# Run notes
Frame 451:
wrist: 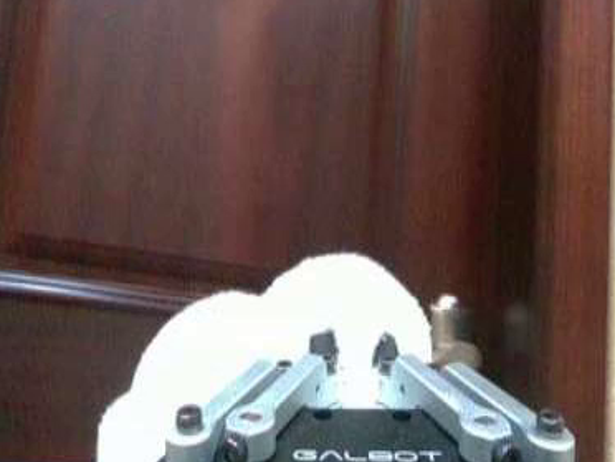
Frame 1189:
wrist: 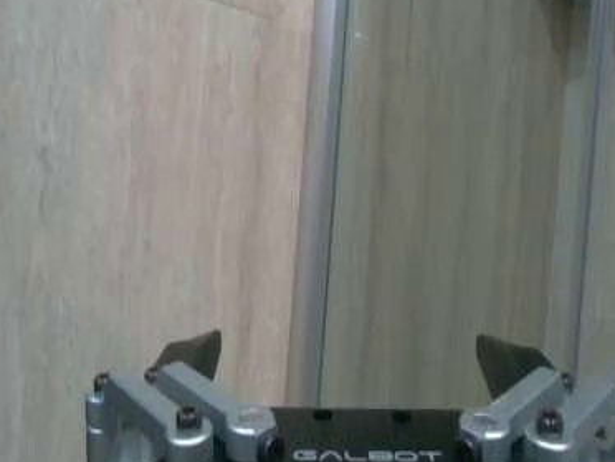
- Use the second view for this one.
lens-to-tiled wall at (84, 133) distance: 577 mm.
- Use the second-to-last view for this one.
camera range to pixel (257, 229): 589 mm.
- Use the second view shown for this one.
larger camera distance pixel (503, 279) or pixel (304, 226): Pixel (304, 226).
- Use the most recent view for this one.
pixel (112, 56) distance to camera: 584 mm.
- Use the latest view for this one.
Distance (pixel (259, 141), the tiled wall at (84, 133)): 224 mm.
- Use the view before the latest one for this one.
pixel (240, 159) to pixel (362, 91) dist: 152 mm.
